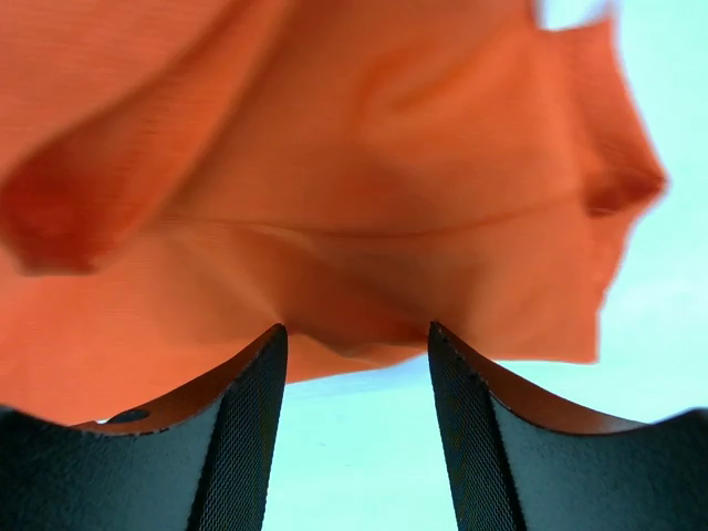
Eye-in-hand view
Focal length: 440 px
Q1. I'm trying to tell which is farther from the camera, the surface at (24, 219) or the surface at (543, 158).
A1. surface at (543, 158)

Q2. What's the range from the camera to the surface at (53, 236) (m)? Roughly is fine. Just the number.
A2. 0.10

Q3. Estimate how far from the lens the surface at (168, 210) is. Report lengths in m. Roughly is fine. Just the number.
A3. 0.13

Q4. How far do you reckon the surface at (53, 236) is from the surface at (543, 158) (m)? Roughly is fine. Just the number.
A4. 0.13

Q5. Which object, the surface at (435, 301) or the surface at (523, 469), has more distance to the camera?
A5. surface at (435, 301)

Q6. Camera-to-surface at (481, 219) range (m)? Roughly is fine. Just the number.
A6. 0.13

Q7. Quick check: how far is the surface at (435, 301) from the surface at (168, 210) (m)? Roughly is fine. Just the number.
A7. 0.09

